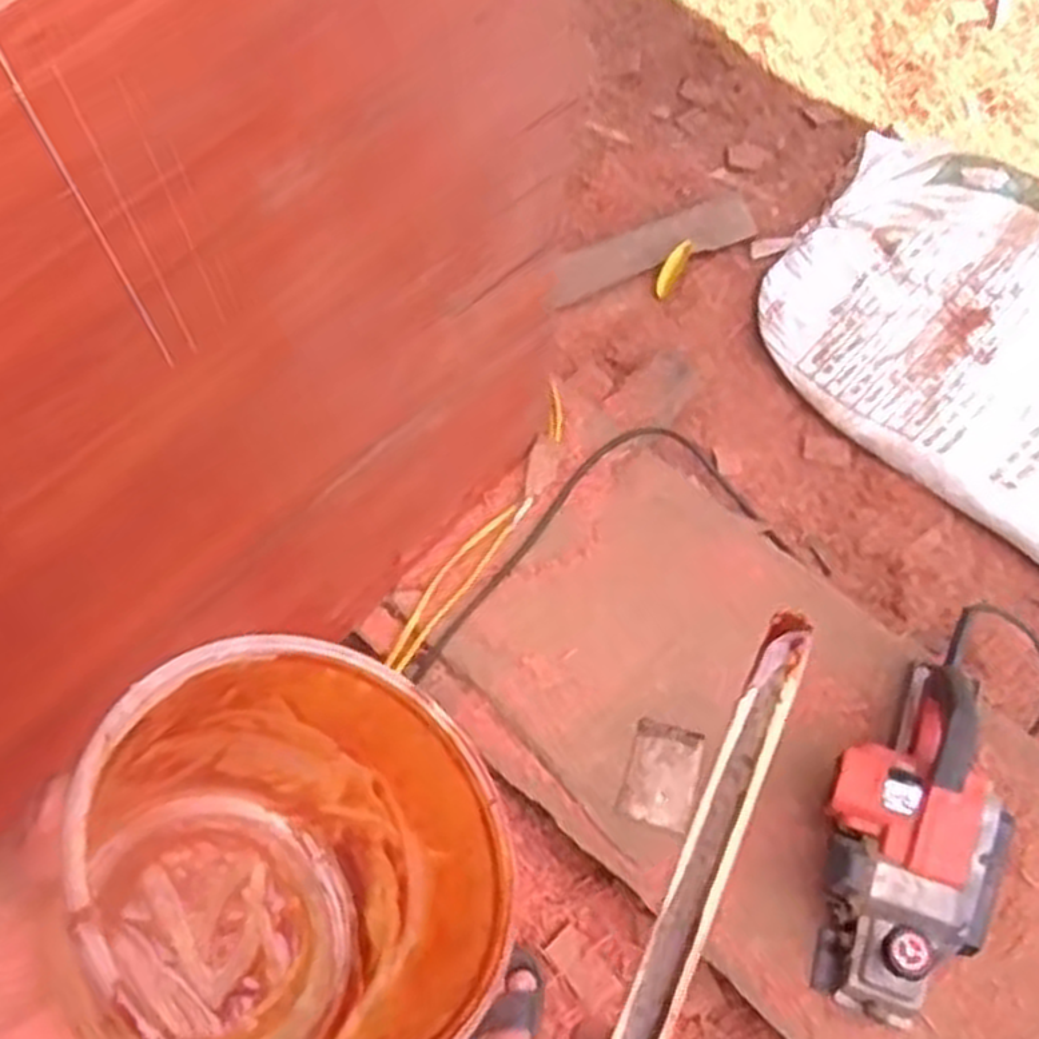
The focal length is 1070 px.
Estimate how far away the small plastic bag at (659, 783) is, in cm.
119.9
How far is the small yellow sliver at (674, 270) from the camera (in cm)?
162.5
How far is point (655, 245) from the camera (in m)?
1.619
